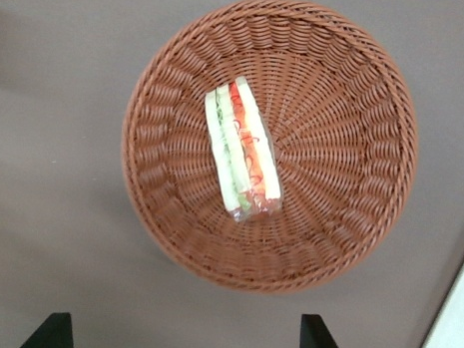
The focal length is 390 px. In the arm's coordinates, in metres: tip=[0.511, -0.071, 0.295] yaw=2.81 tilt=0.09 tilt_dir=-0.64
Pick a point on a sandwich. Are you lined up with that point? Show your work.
Sandwich: pixel (240, 160)
Spot straight below the gripper: (226, 207)
Error right in the picture ≈ 0.018 m
Error up in the picture ≈ 0.058 m
Picture right, in the arm's axes = (cos(yaw), sin(yaw)) = (cos(2.81), sin(2.81)) = (-0.946, 0.326)
Picture up, in the arm's axes = (-sin(yaw), cos(yaw)) = (-0.326, -0.946)
Move = error right · picture right + error up · picture up = 0.018 · (-0.946, 0.326) + 0.058 · (-0.326, -0.946) = (-0.036, -0.049) m
Goal = tip + move = (0.511, -0.071) + (-0.036, -0.049) = (0.475, -0.120) m
Distance to move = √((-0.036)² + (-0.049)²) = 0.061 m
Lined up (within 0.02 m)? 0.061 ≥ 0.02, so no
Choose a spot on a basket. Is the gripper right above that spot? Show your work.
Basket: pixel (336, 191)
Spot straight below the gripper: (226, 207)
Error right in the picture ≈ 0.121 m
Error up in the picture ≈ 0.017 m
Picture right, in the arm's axes = (cos(yaw), sin(yaw)) = (cos(2.81), sin(2.81)) = (-0.946, 0.326)
Picture up, in the arm's axes = (-sin(yaw), cos(yaw)) = (-0.326, -0.946)
Move = error right · picture right + error up · picture up = 0.121 · (-0.946, 0.326) + 0.017 · (-0.326, -0.946) = (-0.120, 0.023) m
Goal = tip + move = (0.511, -0.071) + (-0.120, 0.023) = (0.391, -0.048) m
Distance to move = √((-0.120)² + 0.023²) = 0.122 m
Lined up (within 0.02 m)? 0.122 ≥ 0.02, so no
